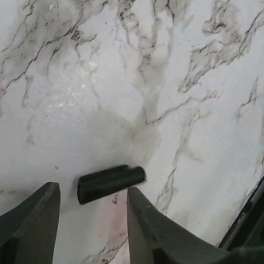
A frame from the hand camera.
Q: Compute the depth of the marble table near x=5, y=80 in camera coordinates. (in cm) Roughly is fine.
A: 15 centimetres.
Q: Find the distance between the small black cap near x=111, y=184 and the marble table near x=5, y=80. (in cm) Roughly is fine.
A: 8 centimetres.
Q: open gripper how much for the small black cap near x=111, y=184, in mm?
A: 14 millimetres.
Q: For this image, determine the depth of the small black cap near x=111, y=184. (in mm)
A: 175 millimetres.
